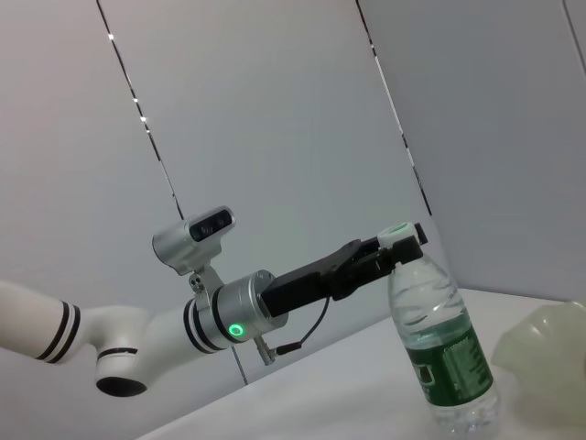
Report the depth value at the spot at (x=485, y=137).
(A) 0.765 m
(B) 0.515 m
(A)
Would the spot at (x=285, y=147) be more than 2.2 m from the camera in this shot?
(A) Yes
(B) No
(B)
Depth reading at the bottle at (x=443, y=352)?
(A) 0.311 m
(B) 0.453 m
(B)
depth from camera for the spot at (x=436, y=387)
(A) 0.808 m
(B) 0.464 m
(B)
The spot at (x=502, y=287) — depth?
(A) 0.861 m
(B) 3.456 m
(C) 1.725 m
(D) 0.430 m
(A)
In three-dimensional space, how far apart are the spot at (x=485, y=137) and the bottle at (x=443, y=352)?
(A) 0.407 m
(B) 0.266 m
(A)
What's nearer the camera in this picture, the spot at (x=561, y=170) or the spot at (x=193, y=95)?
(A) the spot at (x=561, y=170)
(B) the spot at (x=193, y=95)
(A)
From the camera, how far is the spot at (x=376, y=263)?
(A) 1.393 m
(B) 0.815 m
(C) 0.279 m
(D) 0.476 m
(D)
